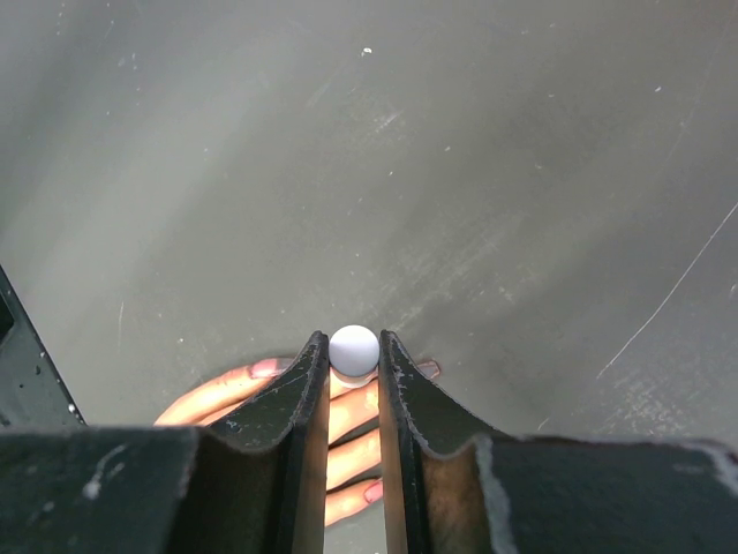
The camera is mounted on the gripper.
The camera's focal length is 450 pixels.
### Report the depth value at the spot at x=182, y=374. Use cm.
25.9 cm

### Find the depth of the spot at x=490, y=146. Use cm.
19.0 cm

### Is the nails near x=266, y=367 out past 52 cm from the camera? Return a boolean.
false

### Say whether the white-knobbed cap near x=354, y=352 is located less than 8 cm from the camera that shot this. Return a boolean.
false

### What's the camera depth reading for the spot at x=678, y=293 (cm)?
16.4 cm

